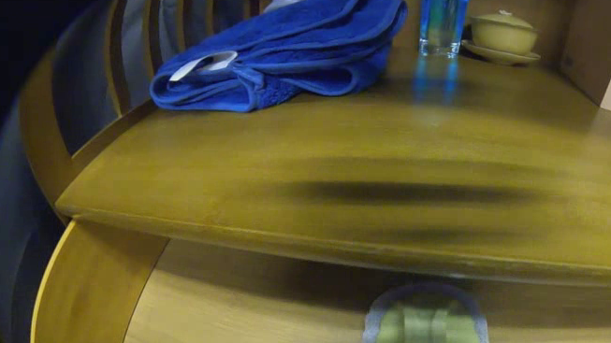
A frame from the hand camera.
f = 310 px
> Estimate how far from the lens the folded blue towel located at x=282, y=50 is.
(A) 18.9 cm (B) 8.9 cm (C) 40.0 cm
A
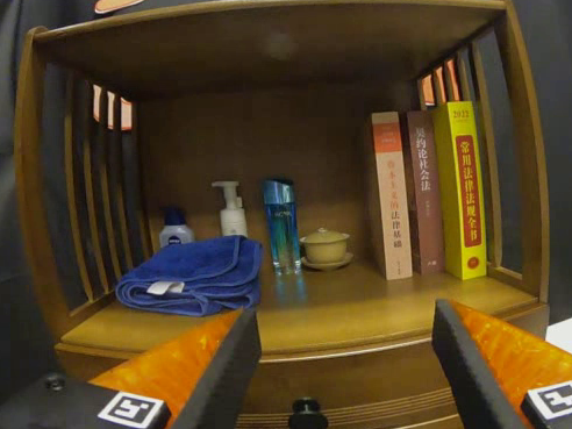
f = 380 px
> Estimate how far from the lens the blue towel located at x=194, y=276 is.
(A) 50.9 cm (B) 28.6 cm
A
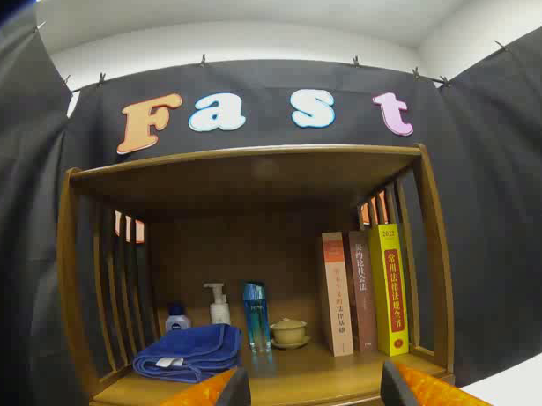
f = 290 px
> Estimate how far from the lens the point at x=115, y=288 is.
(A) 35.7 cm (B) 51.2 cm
B
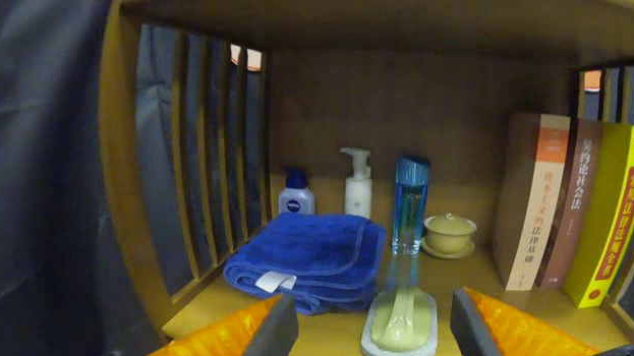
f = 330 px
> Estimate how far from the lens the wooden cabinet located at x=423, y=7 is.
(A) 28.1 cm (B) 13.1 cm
A
